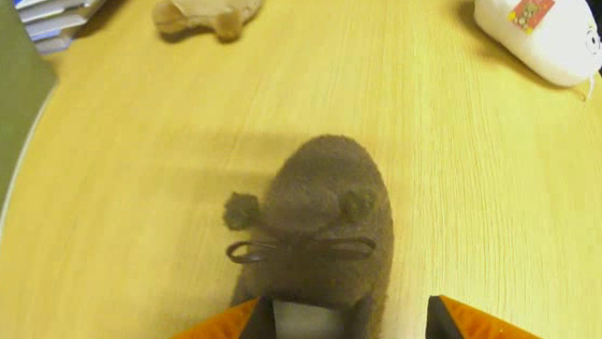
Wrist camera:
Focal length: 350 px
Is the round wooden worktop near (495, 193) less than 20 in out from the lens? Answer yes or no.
Yes.
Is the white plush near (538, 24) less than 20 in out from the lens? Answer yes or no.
Yes.
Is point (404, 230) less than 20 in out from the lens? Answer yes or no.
Yes.
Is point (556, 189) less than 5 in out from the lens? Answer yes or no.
No.
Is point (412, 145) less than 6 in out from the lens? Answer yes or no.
No.
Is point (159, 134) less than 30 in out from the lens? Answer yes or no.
Yes.
